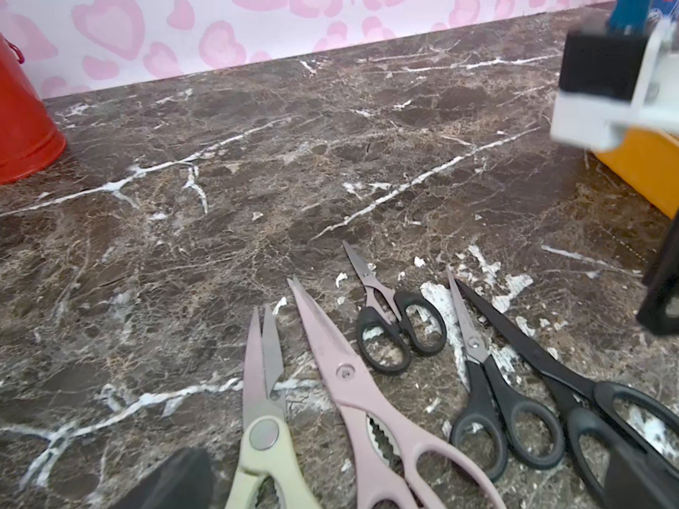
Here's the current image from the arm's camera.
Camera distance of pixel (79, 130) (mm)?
489 mm
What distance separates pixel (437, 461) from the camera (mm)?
231 mm
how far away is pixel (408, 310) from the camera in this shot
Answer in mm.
294 mm
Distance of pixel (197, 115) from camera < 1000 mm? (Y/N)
Y
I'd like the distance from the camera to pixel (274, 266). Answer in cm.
33.3 cm
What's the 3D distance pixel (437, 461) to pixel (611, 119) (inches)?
7.3 in
